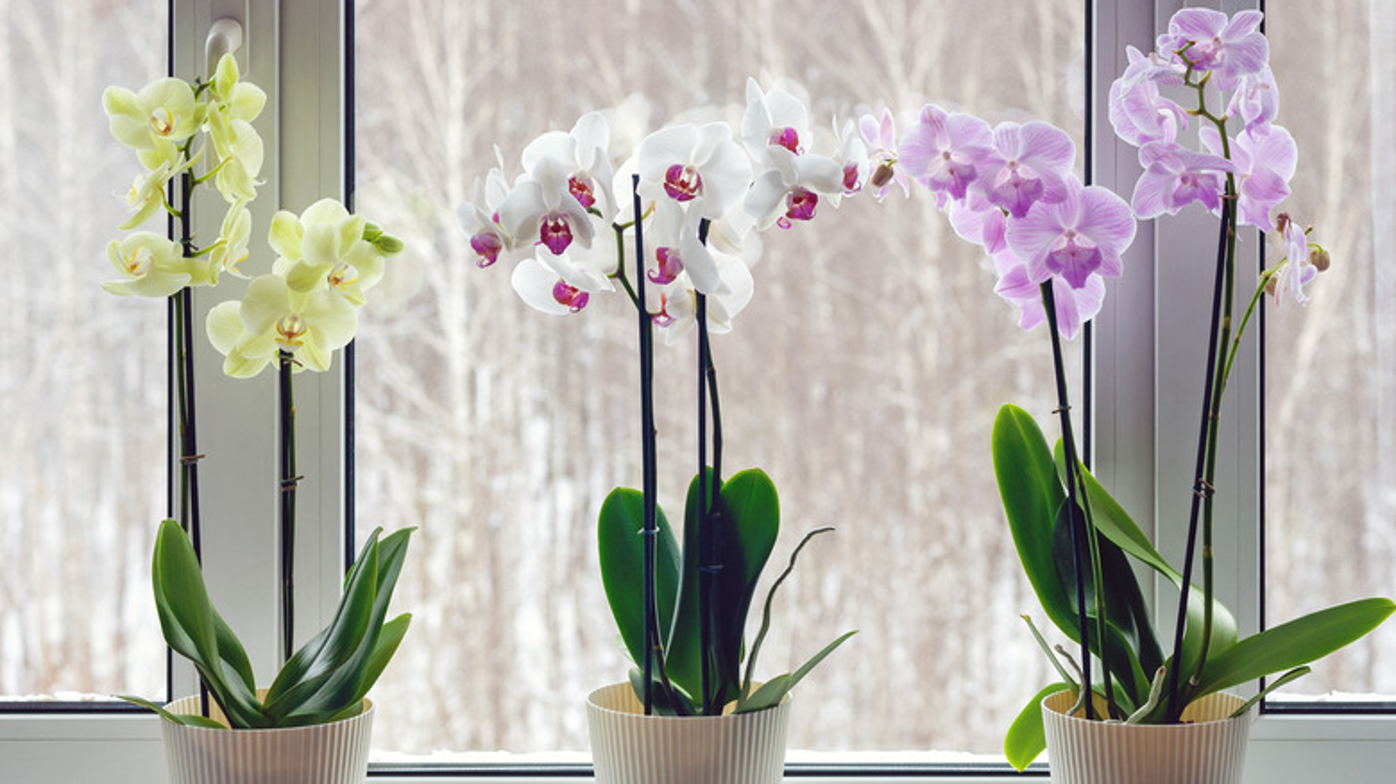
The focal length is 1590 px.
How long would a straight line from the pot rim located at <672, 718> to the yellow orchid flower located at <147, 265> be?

About 0.435 metres

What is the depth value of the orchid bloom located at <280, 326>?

About 1.002 metres

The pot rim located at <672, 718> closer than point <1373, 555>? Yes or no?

Yes

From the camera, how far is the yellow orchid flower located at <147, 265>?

About 0.998 metres

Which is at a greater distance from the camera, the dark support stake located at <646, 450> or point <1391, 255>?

Point <1391, 255>

